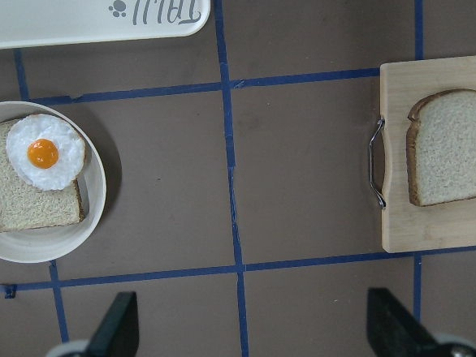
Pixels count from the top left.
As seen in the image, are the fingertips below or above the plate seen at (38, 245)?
below

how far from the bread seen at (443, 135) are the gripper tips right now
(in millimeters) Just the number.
393

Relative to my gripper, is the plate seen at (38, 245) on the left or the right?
left

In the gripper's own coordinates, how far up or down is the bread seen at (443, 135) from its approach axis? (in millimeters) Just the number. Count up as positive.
57

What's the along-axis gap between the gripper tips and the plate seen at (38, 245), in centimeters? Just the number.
31.0

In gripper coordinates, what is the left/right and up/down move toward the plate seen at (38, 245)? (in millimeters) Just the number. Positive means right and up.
-245, -83

